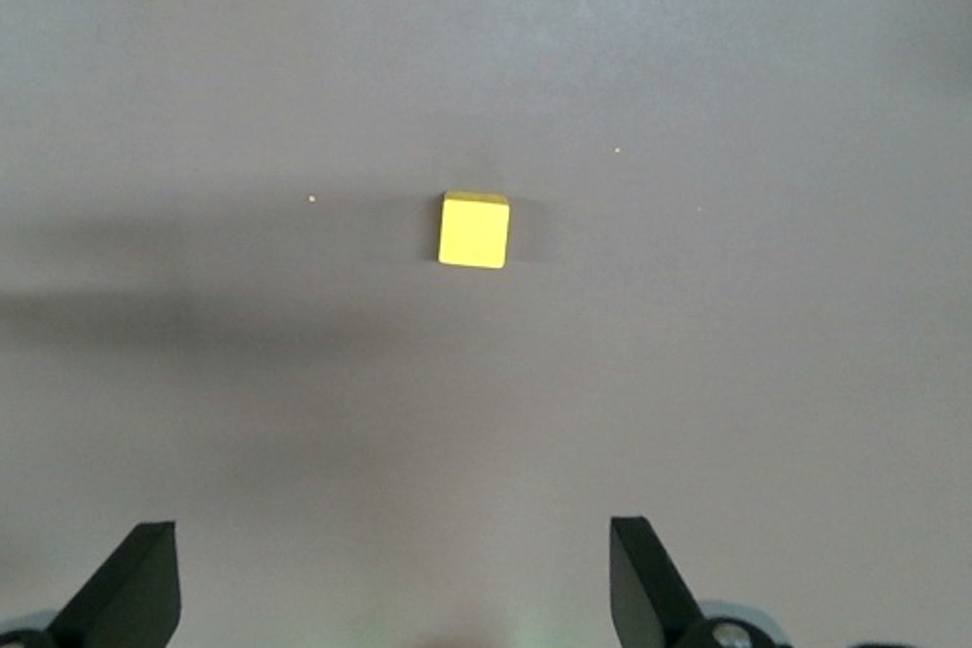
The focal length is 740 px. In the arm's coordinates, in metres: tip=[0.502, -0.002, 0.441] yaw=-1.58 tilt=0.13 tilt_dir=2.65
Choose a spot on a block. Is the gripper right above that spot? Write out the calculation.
Block: pixel (473, 215)
Spot straight below the gripper: (454, 224)
Offset right in the image ≈ 0.015 m
Offset up in the image ≈ 0.007 m
Image right, in the arm's axes = (cos(yaw), sin(yaw)) = (cos(-1.58), sin(-1.58)) = (-0.009, -1.000)
Image up, in the arm's axes = (-sin(yaw), cos(yaw)) = (1.000, -0.009)
Move = offset right × image right + offset up × image up = 0.015 × (-0.009, -1.000) + 0.007 × (1.000, -0.009) = (0.007, -0.015) m
Target = tip + move = (0.502, -0.002) + (0.007, -0.015) = (0.509, -0.017) m
Distance to move = √(0.007² + (-0.015)²) = 0.017 m
Lined up (within 0.02 m)? 0.017 < 0.02, so yes
